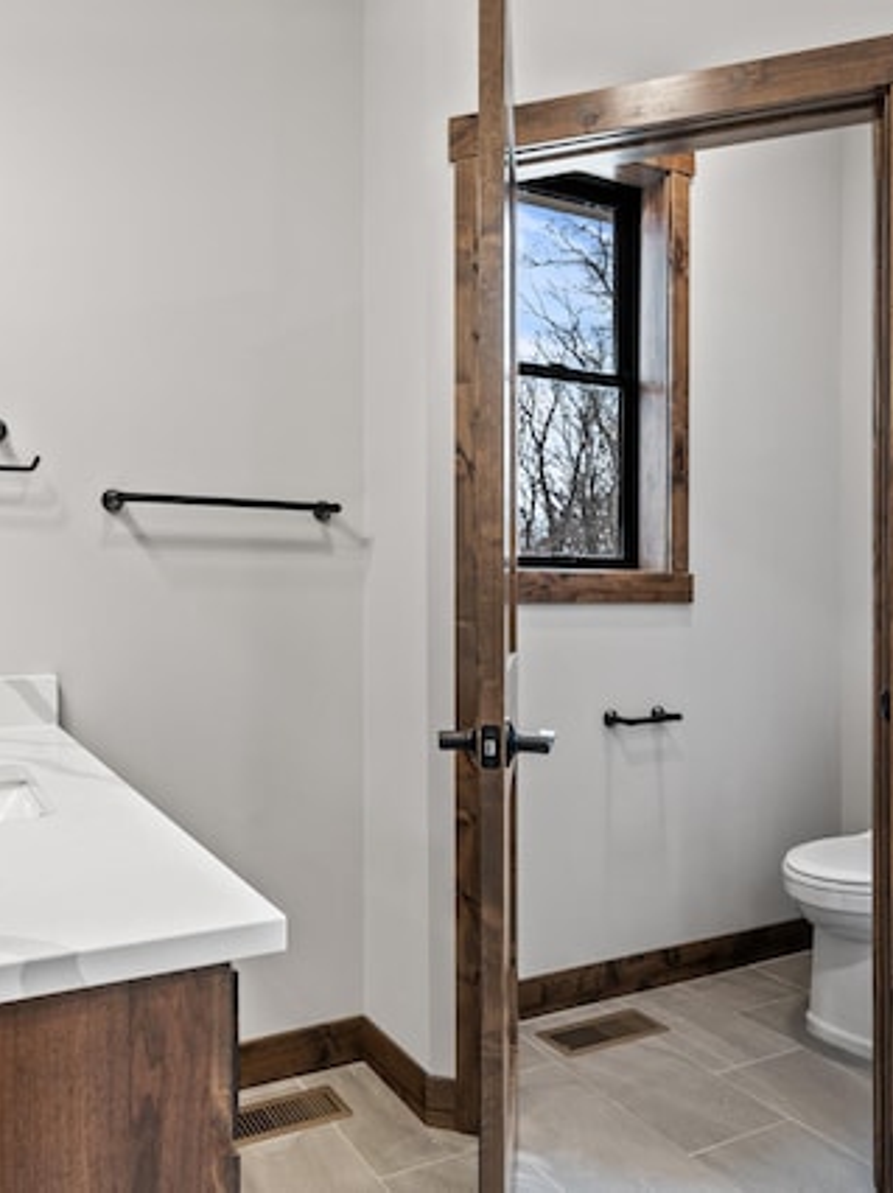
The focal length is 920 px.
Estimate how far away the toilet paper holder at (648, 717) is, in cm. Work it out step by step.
Opposite edges: (601, 721), (683, 713)
True size ≈ 23.6 cm
Size in the image = √((683 − 601)² + (721 − 713)²) = 82 px
Depth = focal length × true size / size in the image = 920 × 23.6 / 82 = 264.8 cm
